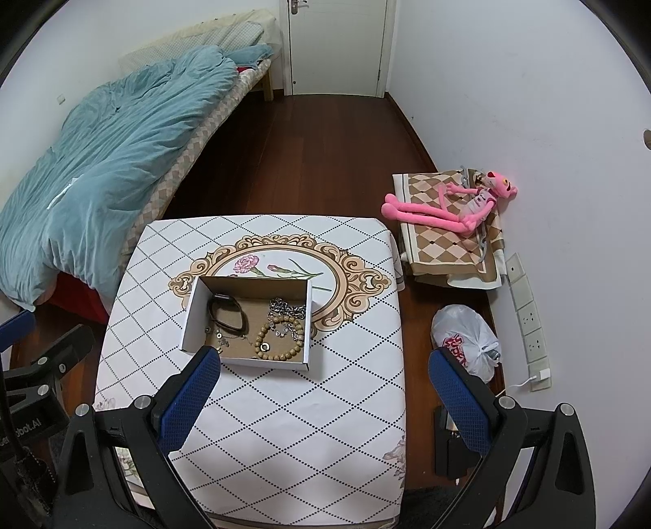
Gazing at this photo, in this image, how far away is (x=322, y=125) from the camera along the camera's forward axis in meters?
1.548

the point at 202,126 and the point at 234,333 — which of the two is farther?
the point at 202,126

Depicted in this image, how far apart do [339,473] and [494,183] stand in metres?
0.856

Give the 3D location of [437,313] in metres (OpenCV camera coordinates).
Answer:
(0.399, 0.128, 0.812)

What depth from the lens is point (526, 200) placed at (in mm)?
566

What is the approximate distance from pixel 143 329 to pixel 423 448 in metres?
0.854

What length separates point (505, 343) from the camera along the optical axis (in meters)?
0.675

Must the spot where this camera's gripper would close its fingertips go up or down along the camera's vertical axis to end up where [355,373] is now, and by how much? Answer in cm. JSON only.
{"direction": "down", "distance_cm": 10.9}

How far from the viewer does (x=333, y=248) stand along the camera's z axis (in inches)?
18.39

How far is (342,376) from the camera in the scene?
35.3 cm

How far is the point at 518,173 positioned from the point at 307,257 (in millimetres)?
732

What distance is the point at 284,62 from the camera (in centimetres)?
156.6

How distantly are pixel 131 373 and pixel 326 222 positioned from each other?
19.07 inches

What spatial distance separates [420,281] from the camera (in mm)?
848

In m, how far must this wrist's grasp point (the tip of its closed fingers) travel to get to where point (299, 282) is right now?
0.235

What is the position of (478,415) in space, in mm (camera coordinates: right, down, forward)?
(50, 45, 61)

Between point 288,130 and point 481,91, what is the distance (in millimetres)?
1266

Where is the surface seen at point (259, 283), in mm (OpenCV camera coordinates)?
(-95, 11, 366)

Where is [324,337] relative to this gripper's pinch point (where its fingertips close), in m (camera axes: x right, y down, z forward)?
(0.001, 0.059, 0.254)

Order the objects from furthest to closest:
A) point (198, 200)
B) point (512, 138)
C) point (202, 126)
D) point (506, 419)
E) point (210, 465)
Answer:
point (198, 200), point (202, 126), point (512, 138), point (210, 465), point (506, 419)

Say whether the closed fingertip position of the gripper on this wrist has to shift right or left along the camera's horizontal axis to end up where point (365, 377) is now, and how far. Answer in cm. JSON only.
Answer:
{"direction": "right", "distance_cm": 6.2}

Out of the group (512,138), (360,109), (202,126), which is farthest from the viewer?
(360,109)

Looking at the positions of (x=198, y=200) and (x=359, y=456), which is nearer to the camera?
(x=359, y=456)

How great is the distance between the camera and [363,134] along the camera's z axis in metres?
1.501

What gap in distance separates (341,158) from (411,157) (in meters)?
0.457

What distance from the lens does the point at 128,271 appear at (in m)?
0.434
